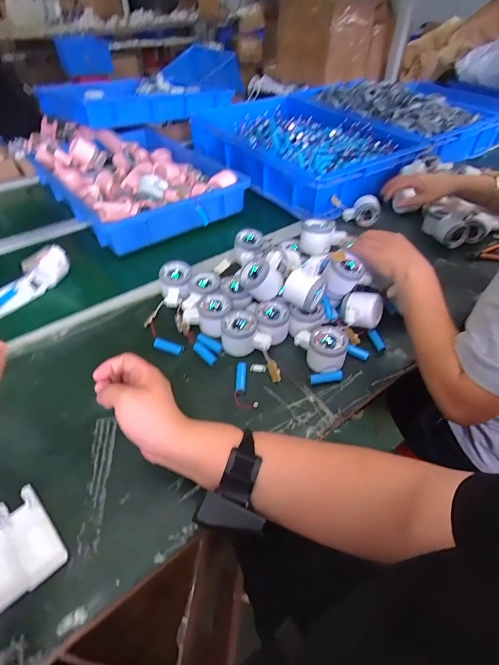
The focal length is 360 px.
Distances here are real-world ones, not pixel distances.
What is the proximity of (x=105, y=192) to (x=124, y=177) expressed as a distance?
0.192 feet

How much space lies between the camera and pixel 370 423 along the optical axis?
124.2 cm

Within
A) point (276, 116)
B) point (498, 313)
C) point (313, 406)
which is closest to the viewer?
point (498, 313)

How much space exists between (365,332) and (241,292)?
0.730 ft

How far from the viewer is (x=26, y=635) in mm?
336

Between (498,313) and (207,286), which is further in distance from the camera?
(207,286)

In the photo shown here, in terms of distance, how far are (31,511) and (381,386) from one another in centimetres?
48.4

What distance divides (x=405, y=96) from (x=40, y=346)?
4.184ft

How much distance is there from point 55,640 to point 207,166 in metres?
0.967

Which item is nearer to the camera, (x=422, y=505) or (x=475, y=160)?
(x=422, y=505)

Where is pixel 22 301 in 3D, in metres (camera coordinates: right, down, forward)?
(-0.412, -0.055, 0.657)

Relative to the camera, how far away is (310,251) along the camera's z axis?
2.218ft

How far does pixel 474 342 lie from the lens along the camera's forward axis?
44.2 cm

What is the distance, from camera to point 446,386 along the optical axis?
464 mm

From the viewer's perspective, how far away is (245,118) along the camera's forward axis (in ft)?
3.337

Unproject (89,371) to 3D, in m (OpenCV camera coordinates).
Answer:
(-0.260, 0.064, 0.582)

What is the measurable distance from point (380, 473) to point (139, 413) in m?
0.268

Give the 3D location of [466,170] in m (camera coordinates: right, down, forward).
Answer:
(0.530, -0.394, 0.871)

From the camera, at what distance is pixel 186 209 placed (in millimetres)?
774

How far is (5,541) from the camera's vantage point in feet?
1.280

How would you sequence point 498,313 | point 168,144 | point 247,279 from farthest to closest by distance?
point 168,144 → point 247,279 → point 498,313

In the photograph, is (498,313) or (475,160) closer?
(498,313)

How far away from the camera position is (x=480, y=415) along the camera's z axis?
44.5 cm
